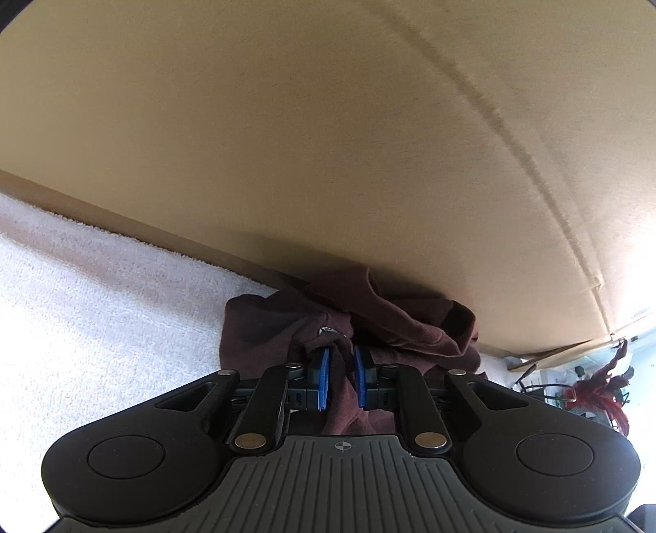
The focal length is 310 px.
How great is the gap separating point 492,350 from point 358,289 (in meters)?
0.27

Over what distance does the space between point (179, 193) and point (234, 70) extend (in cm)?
6.7

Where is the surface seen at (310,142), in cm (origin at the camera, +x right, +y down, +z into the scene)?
(-0.9, -4.2, 8.8)

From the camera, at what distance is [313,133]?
3.30 inches

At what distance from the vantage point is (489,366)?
1.145 ft

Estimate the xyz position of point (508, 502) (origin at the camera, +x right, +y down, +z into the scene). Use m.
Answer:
(0.031, 0.042, 0.039)

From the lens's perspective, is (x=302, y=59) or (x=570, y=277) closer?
(x=302, y=59)

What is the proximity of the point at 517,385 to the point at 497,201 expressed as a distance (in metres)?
0.39

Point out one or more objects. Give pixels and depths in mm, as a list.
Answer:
- white towel (103, 295): 129 mm
- cardboard wall (328, 144): 88 mm
- maroon garment (390, 324): 165 mm

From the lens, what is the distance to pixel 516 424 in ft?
0.20

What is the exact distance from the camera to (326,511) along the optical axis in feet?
0.14

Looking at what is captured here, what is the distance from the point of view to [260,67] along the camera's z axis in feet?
0.20

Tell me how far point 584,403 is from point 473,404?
615mm

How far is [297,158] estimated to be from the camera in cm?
9.4

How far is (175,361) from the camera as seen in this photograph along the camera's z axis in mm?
143

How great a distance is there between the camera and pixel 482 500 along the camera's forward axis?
0.04 metres

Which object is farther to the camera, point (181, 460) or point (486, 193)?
point (486, 193)

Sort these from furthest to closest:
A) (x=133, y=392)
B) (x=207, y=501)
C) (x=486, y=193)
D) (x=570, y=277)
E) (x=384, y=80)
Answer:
(x=570, y=277) > (x=133, y=392) > (x=486, y=193) > (x=384, y=80) > (x=207, y=501)
